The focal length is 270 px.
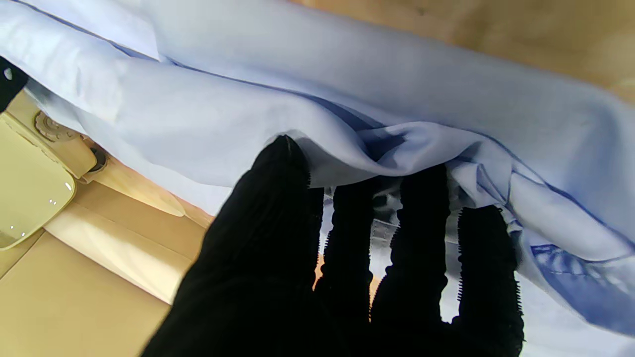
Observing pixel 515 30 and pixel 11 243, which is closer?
pixel 515 30

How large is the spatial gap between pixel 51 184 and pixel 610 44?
80.1cm

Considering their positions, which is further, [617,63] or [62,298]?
[62,298]

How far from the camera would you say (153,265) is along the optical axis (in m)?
0.512

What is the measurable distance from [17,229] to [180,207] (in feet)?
1.049

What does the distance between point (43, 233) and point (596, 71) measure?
809 millimetres

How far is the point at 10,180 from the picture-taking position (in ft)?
1.777

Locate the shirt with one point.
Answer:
[348, 74]

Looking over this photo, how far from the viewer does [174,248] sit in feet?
1.771

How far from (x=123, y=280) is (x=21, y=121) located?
0.310m

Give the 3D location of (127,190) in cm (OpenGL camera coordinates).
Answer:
(-43.9, -1.7, -60.9)

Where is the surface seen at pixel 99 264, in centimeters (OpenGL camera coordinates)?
(-43.0, -15.8, -52.1)

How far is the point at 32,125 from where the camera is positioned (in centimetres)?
41.3

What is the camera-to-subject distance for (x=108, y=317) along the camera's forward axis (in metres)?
0.468

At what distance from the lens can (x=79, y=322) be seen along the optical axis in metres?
0.457

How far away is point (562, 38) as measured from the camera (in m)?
0.070

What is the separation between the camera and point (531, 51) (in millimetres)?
75
